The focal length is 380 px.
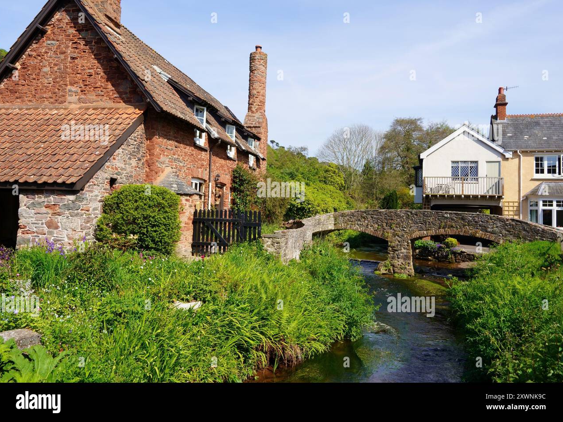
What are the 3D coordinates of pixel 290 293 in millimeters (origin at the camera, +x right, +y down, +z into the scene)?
(211, 1976, 9086)

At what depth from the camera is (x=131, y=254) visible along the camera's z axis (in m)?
9.19

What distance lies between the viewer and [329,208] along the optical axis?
23.4m

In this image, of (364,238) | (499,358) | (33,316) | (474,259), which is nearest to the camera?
(33,316)

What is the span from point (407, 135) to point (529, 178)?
51.3 ft

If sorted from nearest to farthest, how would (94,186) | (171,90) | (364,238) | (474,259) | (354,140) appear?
1. (94,186)
2. (171,90)
3. (474,259)
4. (364,238)
5. (354,140)

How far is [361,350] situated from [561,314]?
413 centimetres

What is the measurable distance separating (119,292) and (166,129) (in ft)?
25.1

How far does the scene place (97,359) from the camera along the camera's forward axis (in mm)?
4731

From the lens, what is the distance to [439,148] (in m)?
26.7

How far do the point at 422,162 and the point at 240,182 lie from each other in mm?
14633

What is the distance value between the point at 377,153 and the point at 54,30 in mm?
32616

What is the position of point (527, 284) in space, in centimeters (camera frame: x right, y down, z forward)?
(608, 183, 941)

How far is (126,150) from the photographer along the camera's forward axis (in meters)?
11.2

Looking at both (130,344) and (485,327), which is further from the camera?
(485,327)

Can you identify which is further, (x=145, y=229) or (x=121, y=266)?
(x=145, y=229)

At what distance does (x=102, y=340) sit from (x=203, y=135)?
38.1ft

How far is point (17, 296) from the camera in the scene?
219 inches

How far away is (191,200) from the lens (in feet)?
39.7

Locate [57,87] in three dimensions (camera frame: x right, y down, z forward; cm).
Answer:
(-723, -400, 1228)

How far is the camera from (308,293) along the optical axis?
9712 millimetres

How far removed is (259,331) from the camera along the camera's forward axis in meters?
7.59
